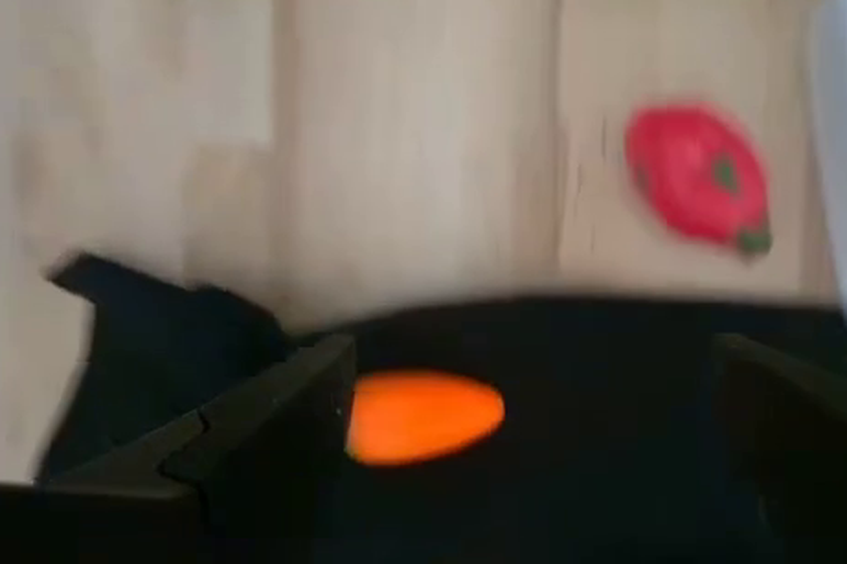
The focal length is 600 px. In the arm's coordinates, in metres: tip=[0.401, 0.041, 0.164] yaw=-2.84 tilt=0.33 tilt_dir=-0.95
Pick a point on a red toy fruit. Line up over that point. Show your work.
Red toy fruit: pixel (693, 158)
Where the gripper would land: (551, 280)
Gap right in the picture ≈ 0.053 m
Gap up in the picture ≈ 0.050 m
Picture right, in the arm's axes = (cos(yaw), sin(yaw)) = (cos(-2.84), sin(-2.84)) = (-0.955, -0.297)
Picture up, in the arm's axes = (-sin(yaw), cos(yaw)) = (0.297, -0.955)
Move = gap right × picture right + gap up × picture up = 0.053 × (-0.955, -0.297) + 0.050 × (0.297, -0.955) = (-0.036, -0.063) m
Target = tip + move = (0.401, 0.041) + (-0.036, -0.063) = (0.365, -0.022) m
Distance to move = √((-0.036)² + (-0.063)²) = 0.073 m
Lined up to begin with (within 0.02 m)? 0.073 ≥ 0.02, so no
